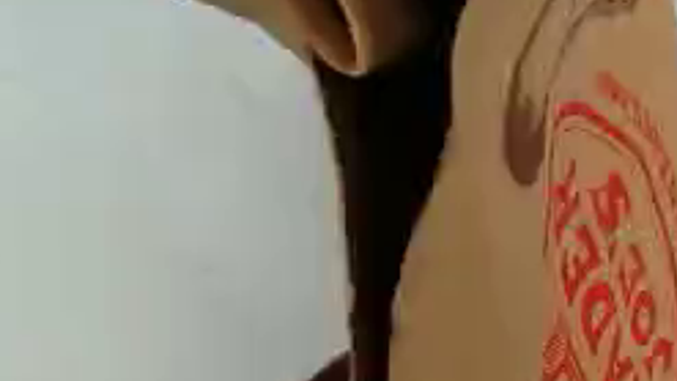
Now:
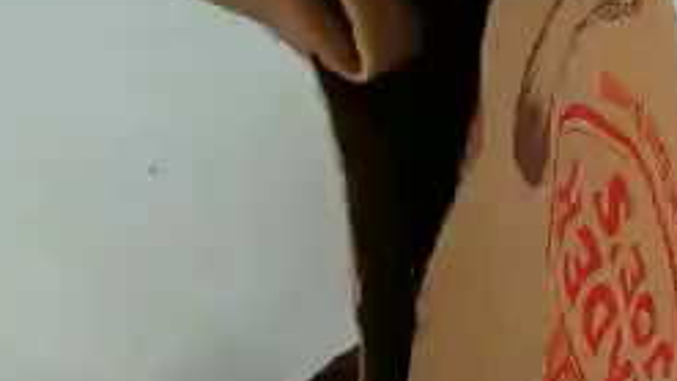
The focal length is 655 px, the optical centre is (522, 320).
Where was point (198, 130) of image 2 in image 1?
[25, 207]
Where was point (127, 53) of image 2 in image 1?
out of view
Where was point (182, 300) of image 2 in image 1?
out of view
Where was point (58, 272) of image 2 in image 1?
out of view
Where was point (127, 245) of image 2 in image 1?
out of view
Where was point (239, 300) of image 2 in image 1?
out of view
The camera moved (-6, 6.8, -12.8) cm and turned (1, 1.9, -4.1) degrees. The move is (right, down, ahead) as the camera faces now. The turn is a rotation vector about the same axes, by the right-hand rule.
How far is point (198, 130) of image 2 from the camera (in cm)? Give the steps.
In image 1: (25, 207)
Lens distortion: small
Without the rotation = (25, 207) rotated by (-1, -1.9, 4.1) degrees = (1, 179)
Parallax in x = 1 − 198 = -197 px
Pixels from centre = 1 − 522 = -521 px
Depth = (focal length × move right − pixels from centre × move ahead) / parallax = (655 × (-6) − (-521) × (-12.8)) / (-197) = (-3930 − 6668.8) / (-197) = -10598.8 / (-197) = 53.8 cm
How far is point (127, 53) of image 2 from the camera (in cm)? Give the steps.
In image 1: out of view, so can't triangulate
Depth ≈ 50.8 cm
